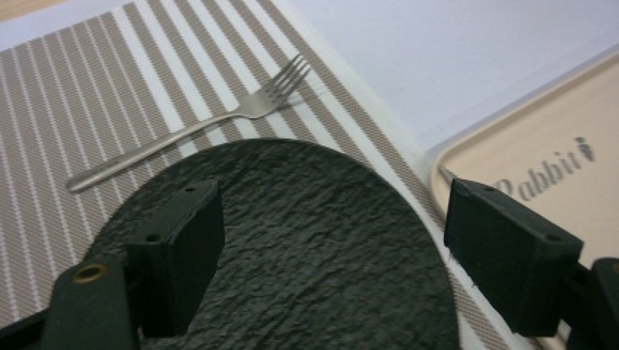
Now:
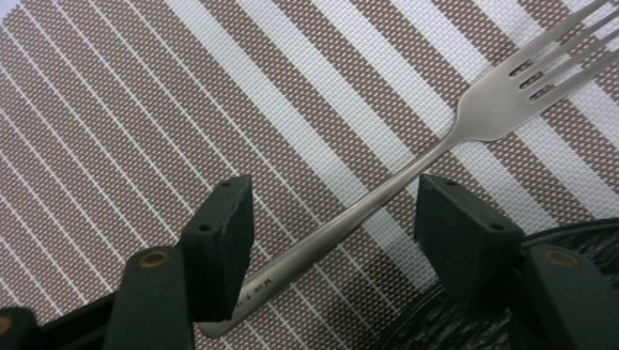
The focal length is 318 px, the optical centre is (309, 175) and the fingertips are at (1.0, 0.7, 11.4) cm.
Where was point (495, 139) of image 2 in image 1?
[255, 117]
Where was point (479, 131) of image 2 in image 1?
[247, 113]
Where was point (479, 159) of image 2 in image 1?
[245, 126]
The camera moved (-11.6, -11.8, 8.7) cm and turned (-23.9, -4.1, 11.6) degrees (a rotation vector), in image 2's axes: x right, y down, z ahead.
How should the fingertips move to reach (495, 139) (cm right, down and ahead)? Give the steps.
Same point in image 1: (255, 117)
Lens distortion: small
Corrected for the turn = (255, 117) rotated by (23.9, 4.1, -11.6) degrees = (244, -26)
Shift in x = 244 - 495 = -251 px
Pixels from centre = 244 - 309 = -65 px
Depth = (focal length · move right - pixels from centre · move ahead) / shift = (318 · (-11.6) - (-65) · 8.7) / (-251) = (-3688.8 - (-565.5)) / (-251) = -3123.3 / (-251) = 12.4 cm
Right of the camera = (x - centre x) · depth / focal length = (495 - 309) · 12.4 / 318 = 7.3 cm
Down from the camera = (y - centre y) · depth / focal length = (139 - 175) · 12.4 / 318 = -1.4 cm
Offset = (right, down, depth) - fingertips = (7.3, -1.4, 12.4) - (1.0, 0.7, 11.4) = (6.3, -2.1, 1.0) cm
Is that point where the fingertips would close? no
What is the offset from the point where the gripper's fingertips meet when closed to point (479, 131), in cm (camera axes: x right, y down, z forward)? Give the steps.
Same point in image 1: (247, 113)
Lens distortion: small
Corrected for the turn = (247, 113) rotated by (23.9, 4.1, -11.6) degrees = (233, -29)
Shift in x = 233 - 479 = -246 px
Pixels from centre = 233 - 309 = -76 px
Depth = (focal length · move right - pixels from centre · move ahead) / shift = (318 · (-11.6) - (-76) · 8.7) / (-246) = (-3688.8 - (-661.2)) / (-246) = -3027.6 / (-246) = 12.3 cm
Right of the camera = (x - centre x) · depth / focal length = (479 - 309) · 12.3 / 318 = 6.6 cm
Down from the camera = (y - centre y) · depth / focal length = (131 - 175) · 12.3 / 318 = -1.7 cm
Offset = (right, down, depth) - fingertips = (6.6, -1.7, 12.3) - (1.0, 0.7, 11.4) = (5.6, -2.4, 0.9) cm
Is that point where the fingertips would close? no
